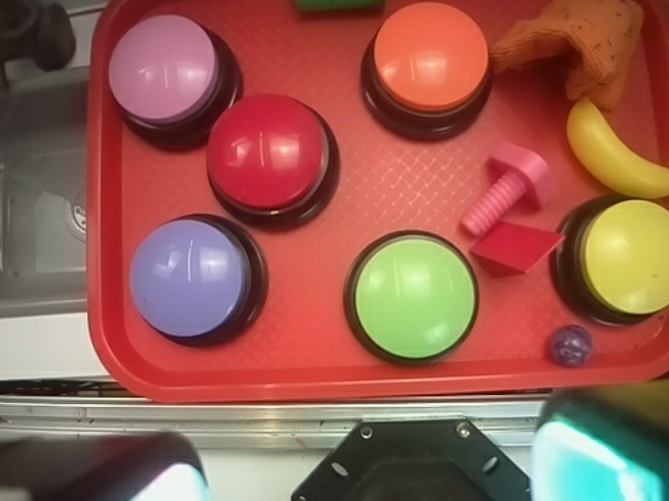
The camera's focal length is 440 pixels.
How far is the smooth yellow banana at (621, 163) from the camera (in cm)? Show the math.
True size ≈ 8.5 cm
Edges: (567, 118), (663, 198)
Size in pixels = √((663 − 567)² + (198 − 118)²) = 125 px
Depth = focal length × true size ÷ size in pixels = 440 × 8.5 ÷ 125 = 29.9 cm
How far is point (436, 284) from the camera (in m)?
0.26
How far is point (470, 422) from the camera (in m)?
0.27
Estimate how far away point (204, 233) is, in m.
0.25
